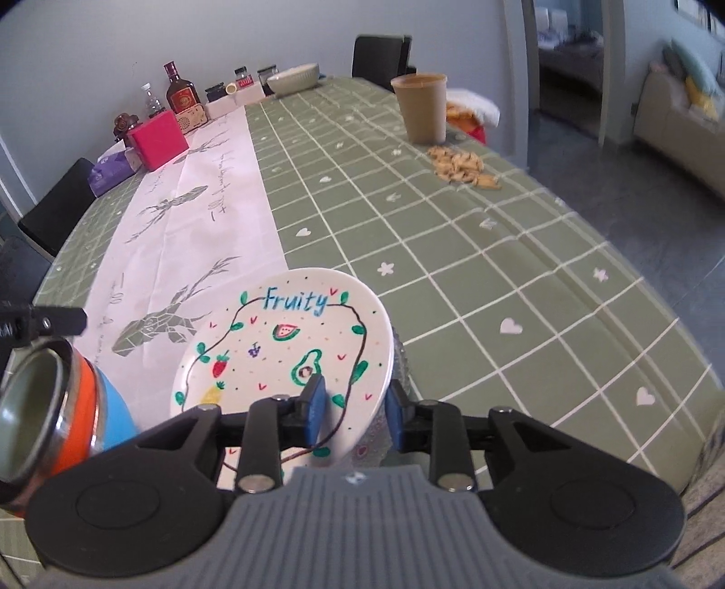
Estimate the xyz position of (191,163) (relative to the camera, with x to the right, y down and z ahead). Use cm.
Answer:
(-34.0, -29.3, 59.5)

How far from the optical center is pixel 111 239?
468mm

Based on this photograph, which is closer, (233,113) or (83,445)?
(83,445)

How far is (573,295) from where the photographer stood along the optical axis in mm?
209

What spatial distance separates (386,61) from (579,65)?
10.337ft

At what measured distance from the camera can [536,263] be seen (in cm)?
23.6

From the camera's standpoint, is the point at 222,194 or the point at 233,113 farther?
the point at 233,113

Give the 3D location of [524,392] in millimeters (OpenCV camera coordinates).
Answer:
(97, 50, 176)

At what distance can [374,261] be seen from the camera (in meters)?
0.274

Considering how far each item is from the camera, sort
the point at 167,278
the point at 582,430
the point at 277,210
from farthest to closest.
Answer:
the point at 277,210, the point at 167,278, the point at 582,430

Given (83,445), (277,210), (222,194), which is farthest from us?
(222,194)

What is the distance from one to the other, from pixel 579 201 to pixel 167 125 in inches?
68.02

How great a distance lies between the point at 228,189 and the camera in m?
0.440

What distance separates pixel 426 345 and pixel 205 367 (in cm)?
13.8

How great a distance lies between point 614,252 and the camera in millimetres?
224

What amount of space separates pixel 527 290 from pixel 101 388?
0.289 m

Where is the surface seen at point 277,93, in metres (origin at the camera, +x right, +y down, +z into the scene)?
(-0.217, -0.583, 0.781)

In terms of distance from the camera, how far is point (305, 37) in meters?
0.851

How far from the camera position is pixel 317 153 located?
45.9 centimetres

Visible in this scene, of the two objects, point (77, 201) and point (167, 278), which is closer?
point (167, 278)

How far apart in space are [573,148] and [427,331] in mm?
2290

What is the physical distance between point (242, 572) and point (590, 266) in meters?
0.283

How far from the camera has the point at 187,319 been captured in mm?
278
